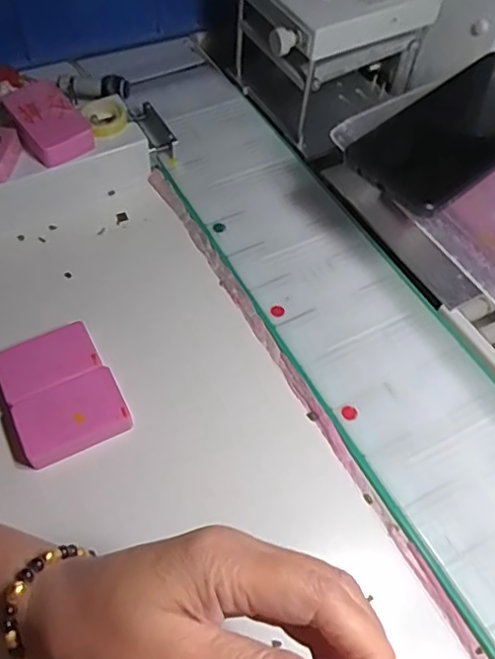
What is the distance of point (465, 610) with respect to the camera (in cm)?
33.3

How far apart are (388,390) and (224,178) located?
0.240 meters

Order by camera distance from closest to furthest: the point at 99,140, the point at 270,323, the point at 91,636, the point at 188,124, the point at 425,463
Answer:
the point at 91,636
the point at 425,463
the point at 270,323
the point at 99,140
the point at 188,124

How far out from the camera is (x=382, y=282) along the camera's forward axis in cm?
46.1

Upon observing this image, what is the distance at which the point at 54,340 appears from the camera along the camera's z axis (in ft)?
1.319

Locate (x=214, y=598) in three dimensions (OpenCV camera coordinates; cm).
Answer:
(-1.2, 9.6, 20.1)

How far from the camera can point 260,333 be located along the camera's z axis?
43.5 cm

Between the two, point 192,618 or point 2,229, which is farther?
point 2,229

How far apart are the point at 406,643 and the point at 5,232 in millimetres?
421

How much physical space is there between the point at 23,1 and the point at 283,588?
0.624 metres

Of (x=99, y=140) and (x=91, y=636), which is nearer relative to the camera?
(x=91, y=636)

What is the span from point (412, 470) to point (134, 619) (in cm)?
23.2

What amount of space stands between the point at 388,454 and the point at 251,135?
1.080 feet

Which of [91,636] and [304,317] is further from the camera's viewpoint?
[304,317]

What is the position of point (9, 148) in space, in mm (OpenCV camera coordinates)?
(-190, -144, 447)

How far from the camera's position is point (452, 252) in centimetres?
36.7

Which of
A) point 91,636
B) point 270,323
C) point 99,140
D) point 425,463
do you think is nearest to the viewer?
point 91,636

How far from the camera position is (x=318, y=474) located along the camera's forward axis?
387mm

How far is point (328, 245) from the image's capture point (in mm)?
476

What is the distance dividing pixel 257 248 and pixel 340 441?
0.173 meters

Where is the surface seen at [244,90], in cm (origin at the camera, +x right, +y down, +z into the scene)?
(-0.4, -24.7, 60.0)

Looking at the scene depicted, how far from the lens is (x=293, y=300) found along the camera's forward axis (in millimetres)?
443

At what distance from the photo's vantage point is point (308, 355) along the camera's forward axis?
0.418 meters
